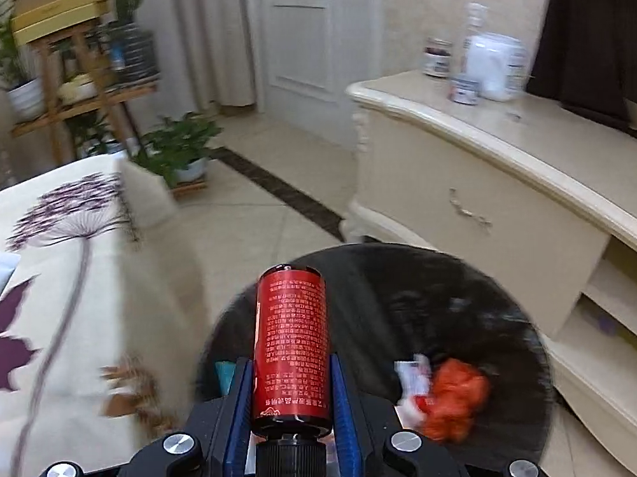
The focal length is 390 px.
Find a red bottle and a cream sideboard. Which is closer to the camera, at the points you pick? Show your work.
Red bottle: pixel (291, 409), depth ~ 10.0 cm
Cream sideboard: pixel (559, 205), depth ~ 54.8 cm
Comparison: 10.0 < 54.8
Closer: red bottle
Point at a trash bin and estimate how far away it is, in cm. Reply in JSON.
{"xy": [397, 300], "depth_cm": 37.4}
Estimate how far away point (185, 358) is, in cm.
35.1
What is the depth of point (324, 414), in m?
0.10
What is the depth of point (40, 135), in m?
1.49
